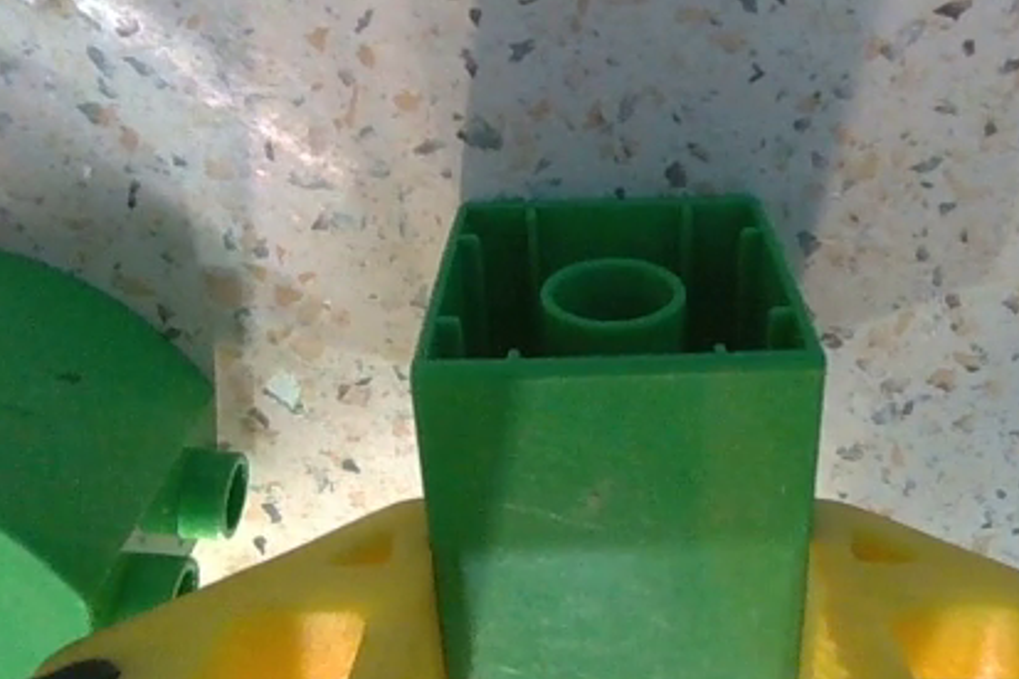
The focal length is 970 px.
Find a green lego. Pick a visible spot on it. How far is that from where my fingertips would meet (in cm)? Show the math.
Where the fingertips would meet: pixel (624, 556), depth ≈ 9.3 cm
Green lego: pixel (620, 374), depth ≈ 7.5 cm
Forward = object depth − fingertip depth = 7.5 − 9.3 = -1.8 cm
Right of the fingertips ≈ -0.1 cm
Down from the fingertips ≈ -2.1 cm
Total distance = √(forward² + right² + down²) = √((-1.8)² + (-0.1)² + (-2.1)²) = 2.8 cm
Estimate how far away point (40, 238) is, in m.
0.101
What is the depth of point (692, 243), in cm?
9.9
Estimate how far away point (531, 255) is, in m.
0.098
